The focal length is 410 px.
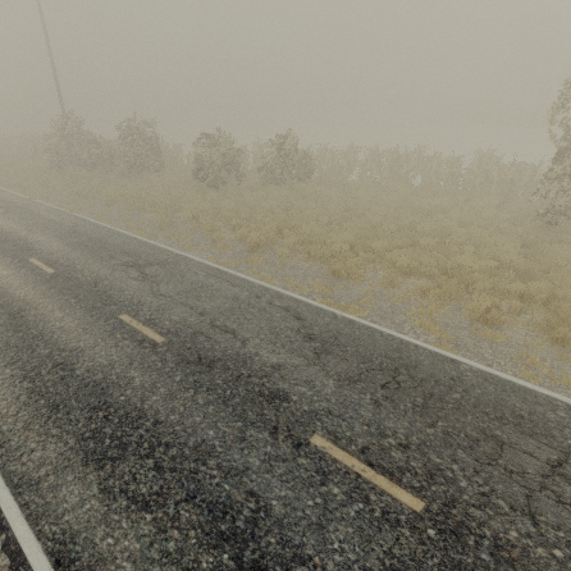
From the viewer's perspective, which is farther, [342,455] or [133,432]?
[133,432]

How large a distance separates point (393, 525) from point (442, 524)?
0.58 metres

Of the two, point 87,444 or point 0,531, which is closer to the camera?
point 0,531

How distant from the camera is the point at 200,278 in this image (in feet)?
38.2

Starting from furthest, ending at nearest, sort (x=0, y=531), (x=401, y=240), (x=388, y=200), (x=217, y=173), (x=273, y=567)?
(x=217, y=173) → (x=388, y=200) → (x=401, y=240) → (x=0, y=531) → (x=273, y=567)

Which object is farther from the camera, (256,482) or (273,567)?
(256,482)

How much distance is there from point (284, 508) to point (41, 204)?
20732 millimetres

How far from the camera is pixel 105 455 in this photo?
581cm

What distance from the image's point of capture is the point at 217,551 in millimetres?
4489

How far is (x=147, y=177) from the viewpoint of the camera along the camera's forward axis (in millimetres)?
24489

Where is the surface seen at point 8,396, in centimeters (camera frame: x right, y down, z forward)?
(-508, 203, 709)

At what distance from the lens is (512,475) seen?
5426mm

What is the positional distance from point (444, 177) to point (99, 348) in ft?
58.0

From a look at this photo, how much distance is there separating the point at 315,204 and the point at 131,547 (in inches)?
662

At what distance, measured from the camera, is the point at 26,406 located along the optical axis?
683 cm

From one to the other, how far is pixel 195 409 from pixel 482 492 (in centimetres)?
436

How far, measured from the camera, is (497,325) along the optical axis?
9459 mm

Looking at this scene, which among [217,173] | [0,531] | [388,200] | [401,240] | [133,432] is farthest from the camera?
[217,173]

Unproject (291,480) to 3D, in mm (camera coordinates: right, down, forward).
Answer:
(76, 2662, 5338)

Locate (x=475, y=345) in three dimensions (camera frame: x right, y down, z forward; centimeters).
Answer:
(400, 129, 877)

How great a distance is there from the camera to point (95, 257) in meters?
13.1

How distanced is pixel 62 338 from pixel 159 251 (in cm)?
558
